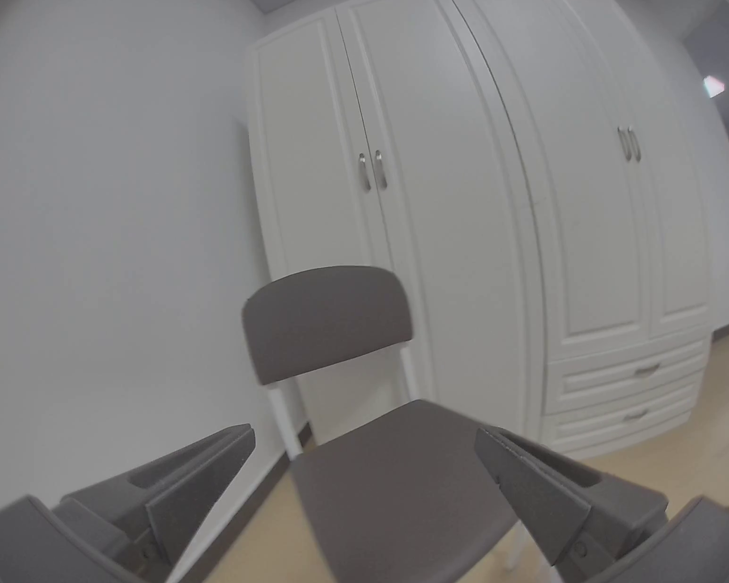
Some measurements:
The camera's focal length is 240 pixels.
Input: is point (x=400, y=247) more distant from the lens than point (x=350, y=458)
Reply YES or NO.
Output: YES
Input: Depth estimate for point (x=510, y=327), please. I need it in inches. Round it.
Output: 24 inches
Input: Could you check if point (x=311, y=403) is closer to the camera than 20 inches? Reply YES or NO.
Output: NO
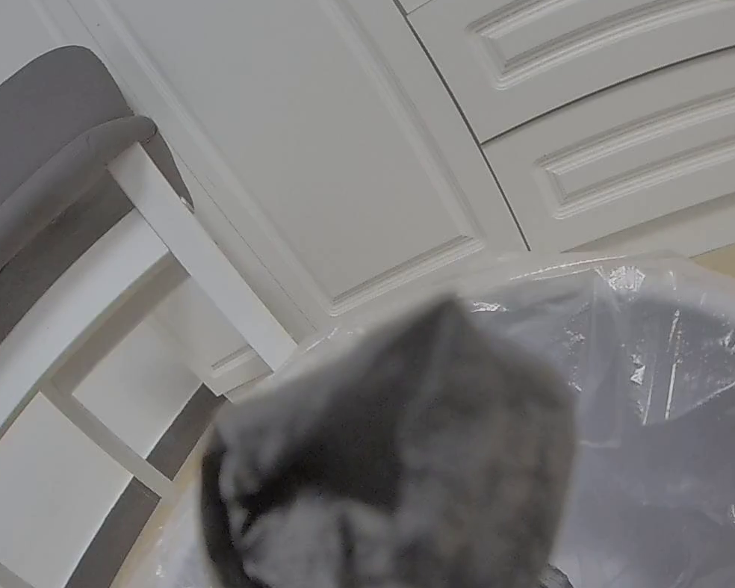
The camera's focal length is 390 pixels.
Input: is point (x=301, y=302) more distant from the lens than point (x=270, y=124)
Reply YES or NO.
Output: YES
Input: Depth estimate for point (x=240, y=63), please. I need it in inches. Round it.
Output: 20 inches
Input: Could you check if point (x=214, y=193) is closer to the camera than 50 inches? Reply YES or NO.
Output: YES
